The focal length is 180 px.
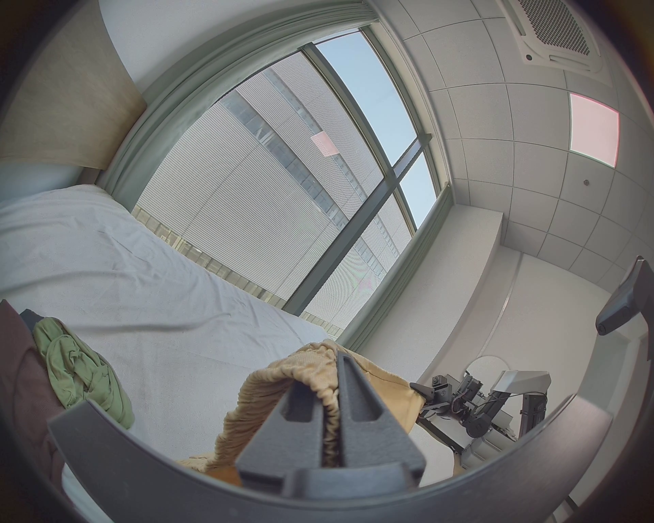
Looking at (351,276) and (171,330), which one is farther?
(351,276)

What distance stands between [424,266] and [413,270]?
0.196 m

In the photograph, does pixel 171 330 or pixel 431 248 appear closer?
pixel 171 330

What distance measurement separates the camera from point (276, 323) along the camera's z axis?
0.983m

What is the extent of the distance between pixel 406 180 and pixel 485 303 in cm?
205.8

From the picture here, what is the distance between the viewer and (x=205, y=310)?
577mm

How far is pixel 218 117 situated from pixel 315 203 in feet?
3.043

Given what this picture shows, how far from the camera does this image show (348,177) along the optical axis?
147.1 centimetres

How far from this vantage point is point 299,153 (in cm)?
116.5

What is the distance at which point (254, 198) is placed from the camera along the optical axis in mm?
1108

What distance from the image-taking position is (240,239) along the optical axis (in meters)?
1.140

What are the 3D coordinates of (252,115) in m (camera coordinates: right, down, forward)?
(-0.480, -0.955, 0.888)

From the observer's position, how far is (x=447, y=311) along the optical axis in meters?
1.712

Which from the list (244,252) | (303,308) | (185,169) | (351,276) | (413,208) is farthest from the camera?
(413,208)

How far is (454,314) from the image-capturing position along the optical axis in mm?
1647

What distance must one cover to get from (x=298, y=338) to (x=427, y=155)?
256.8 cm

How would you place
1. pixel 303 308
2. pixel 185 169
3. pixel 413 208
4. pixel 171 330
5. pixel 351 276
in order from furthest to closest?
pixel 413 208, pixel 351 276, pixel 303 308, pixel 185 169, pixel 171 330

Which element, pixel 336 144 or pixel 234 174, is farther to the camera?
pixel 336 144

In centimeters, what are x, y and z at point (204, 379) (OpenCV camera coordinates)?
(-29.6, 28.6, 32.4)

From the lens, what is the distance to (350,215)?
1.626 metres

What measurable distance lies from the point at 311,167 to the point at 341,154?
1.031 feet

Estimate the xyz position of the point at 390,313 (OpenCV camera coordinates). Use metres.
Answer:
(0.794, 0.642, 2.090)

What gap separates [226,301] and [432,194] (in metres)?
2.788
